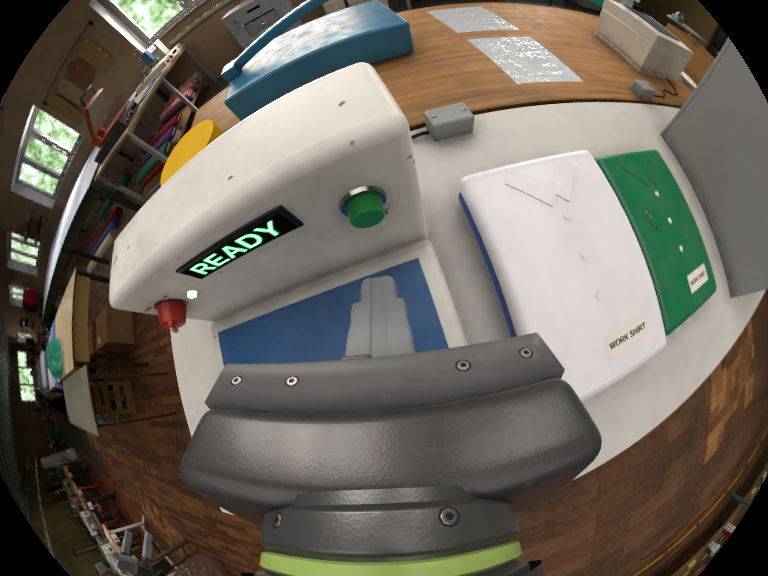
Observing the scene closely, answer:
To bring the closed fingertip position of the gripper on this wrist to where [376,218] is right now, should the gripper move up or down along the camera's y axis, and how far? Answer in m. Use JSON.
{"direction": "up", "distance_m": 0.050}

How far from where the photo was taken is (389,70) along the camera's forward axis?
41.3 centimetres

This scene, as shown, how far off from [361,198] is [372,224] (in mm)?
24

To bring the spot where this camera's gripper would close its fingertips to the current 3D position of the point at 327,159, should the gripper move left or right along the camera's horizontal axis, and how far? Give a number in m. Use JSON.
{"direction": "left", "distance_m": 0.028}

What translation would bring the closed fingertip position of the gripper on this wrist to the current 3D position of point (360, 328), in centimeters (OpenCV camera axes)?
(-0.7, 1.6, -5.2)

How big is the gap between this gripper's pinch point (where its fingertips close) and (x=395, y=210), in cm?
7.6

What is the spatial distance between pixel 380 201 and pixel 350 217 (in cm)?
2.3

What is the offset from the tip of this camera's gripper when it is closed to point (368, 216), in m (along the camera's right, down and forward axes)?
(-0.008, -0.050, 0.005)

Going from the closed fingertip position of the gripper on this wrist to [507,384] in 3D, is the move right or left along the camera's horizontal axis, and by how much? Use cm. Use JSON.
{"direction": "right", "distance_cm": 3.6}

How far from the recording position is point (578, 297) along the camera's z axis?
0.735ft

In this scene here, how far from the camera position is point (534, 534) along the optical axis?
2.580 ft

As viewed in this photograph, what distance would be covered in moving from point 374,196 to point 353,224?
24 millimetres

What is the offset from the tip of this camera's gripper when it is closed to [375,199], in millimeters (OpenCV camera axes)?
(-3, -61, 2)

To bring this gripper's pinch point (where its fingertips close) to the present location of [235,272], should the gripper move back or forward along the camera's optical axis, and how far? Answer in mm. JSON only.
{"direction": "forward", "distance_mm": 50}

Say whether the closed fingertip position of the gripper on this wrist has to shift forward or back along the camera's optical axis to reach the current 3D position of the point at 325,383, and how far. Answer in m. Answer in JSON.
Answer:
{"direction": "back", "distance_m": 0.095}

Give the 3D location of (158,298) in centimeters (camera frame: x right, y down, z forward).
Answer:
(-23.6, 1.1, 19.6)

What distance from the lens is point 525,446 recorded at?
42 millimetres

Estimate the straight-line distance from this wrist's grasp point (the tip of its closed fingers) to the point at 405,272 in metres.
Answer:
0.115

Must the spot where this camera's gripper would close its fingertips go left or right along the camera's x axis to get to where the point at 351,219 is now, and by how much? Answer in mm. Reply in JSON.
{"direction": "left", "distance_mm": 19}

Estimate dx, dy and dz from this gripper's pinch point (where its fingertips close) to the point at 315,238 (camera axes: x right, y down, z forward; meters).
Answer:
(-0.055, -0.043, 0.044)
